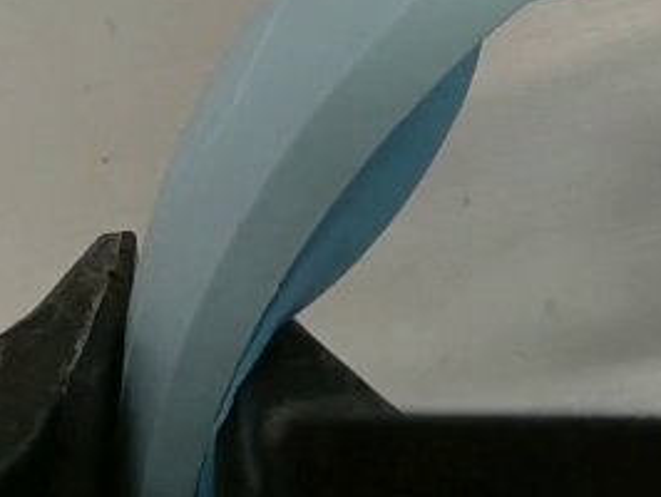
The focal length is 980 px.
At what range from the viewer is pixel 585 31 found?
332 mm

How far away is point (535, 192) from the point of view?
342 millimetres

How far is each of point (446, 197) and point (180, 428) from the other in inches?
10.53

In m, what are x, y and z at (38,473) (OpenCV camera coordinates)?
(-0.020, 0.016, 0.068)

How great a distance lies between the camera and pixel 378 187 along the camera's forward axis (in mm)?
100

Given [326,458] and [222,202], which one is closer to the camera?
[326,458]

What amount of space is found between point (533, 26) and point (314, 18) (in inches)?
10.35

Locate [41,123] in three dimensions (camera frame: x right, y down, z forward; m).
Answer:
(-0.117, -0.050, 0.381)

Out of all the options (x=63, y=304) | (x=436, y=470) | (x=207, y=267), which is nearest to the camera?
(x=436, y=470)

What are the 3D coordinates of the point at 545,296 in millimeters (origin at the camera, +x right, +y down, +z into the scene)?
(72, 16, 346)

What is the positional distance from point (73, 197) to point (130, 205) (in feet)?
0.084

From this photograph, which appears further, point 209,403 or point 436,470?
point 209,403

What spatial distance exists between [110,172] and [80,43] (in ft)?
0.173

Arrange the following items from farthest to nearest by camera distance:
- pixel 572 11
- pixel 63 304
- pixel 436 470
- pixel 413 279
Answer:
pixel 413 279 > pixel 572 11 > pixel 63 304 > pixel 436 470

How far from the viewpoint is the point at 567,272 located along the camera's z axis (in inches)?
13.51

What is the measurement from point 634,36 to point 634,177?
4.7 cm

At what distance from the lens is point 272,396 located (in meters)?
0.087

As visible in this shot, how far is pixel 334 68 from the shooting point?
0.268ft

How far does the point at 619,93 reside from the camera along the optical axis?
13.06 inches

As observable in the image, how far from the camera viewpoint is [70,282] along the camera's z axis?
4.75 inches

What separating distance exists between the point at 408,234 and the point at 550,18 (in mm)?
88

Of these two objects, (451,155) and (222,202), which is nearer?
(222,202)

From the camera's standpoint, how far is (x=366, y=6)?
0.272 ft
